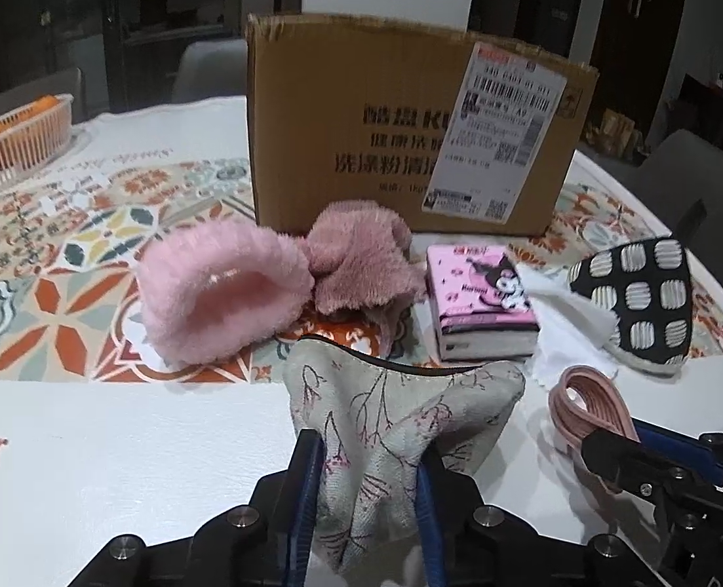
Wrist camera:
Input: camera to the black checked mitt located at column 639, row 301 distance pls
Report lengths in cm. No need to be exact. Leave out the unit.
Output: 21
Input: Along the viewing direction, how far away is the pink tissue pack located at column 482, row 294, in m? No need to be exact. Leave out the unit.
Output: 0.20
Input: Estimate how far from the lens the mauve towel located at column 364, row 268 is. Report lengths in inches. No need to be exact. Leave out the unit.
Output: 7
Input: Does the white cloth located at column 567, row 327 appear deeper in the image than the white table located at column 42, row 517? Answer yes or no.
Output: Yes
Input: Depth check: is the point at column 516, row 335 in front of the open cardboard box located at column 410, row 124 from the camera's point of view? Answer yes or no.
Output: Yes
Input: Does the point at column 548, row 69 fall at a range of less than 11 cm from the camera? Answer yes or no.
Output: No
